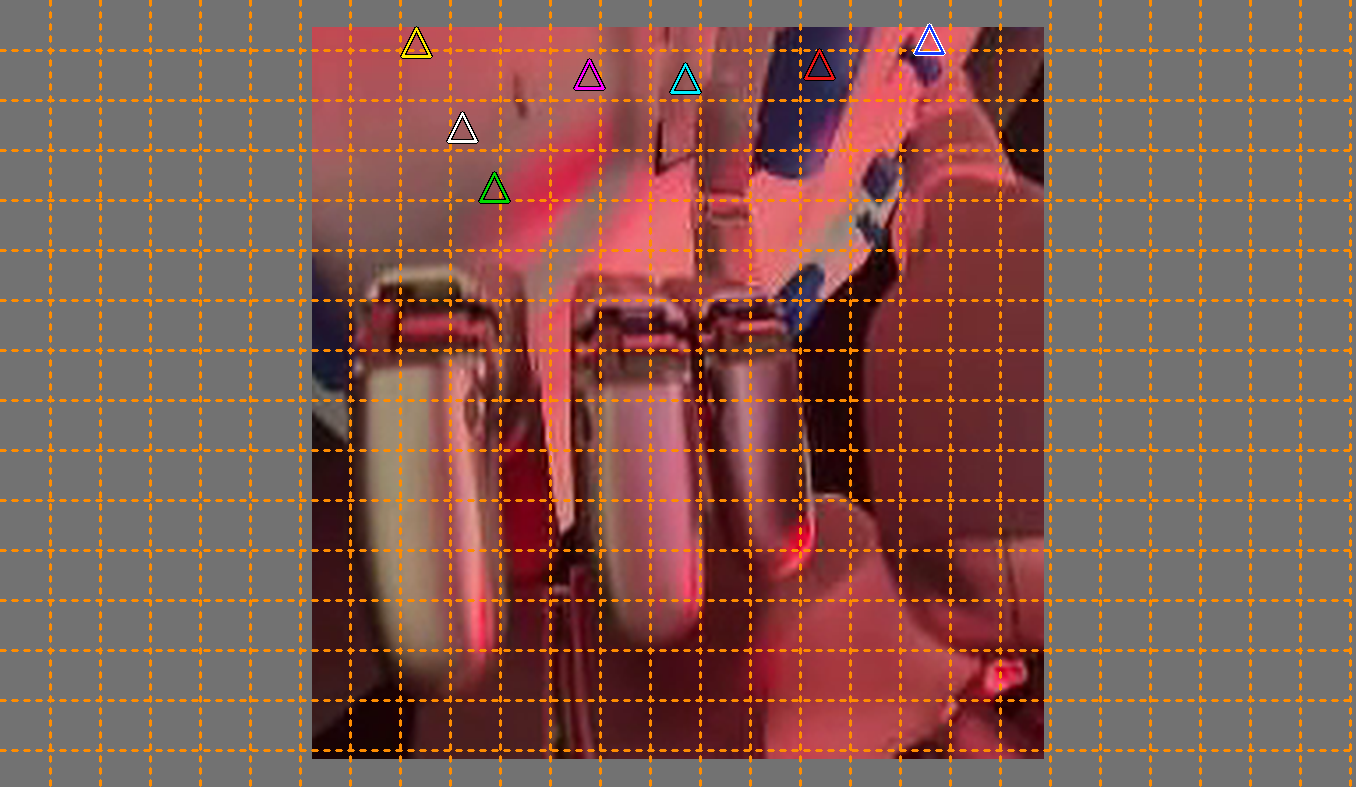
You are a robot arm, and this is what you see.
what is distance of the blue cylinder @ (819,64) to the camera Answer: The distance between the lens and the blue cylinder @ (819,64) is 11 cm.
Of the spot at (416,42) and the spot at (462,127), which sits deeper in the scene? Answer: Measured from the camera, the farther of the spot at (416,42) and the spot at (462,127) is the spot at (462,127).
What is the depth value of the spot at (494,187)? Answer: From the viewpoint of this photo, the spot at (494,187) is 12 cm away.
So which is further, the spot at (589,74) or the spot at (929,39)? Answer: Out of the spot at (589,74) and the spot at (929,39), the one further from the camera is the spot at (929,39).
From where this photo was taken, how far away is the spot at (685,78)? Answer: The spot at (685,78) lies at roughly 11 cm from the camera.
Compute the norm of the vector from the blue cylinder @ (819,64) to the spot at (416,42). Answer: As the crow flies, the blue cylinder @ (819,64) to the spot at (416,42) is 10 cm.
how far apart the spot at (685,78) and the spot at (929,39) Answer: In the real scene, the spot at (685,78) and the spot at (929,39) are separated by 17 cm, point to point.
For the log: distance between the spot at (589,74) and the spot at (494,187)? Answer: In the real scene, the spot at (589,74) and the spot at (494,187) are separated by 3 cm, point to point.
